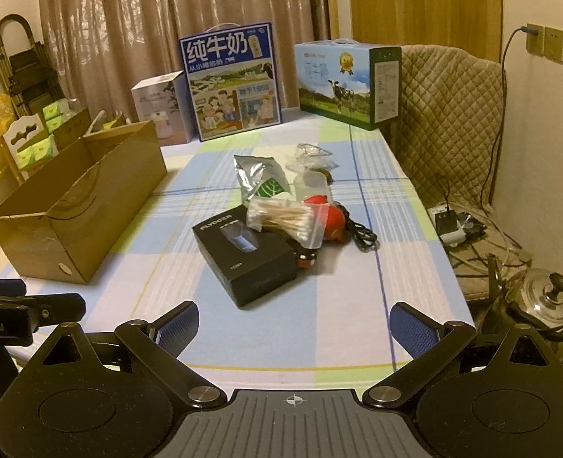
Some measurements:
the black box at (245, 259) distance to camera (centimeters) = 33.5
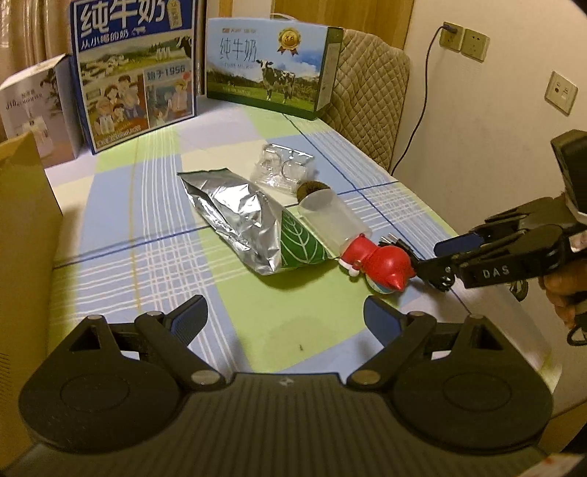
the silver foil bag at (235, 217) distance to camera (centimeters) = 27.0
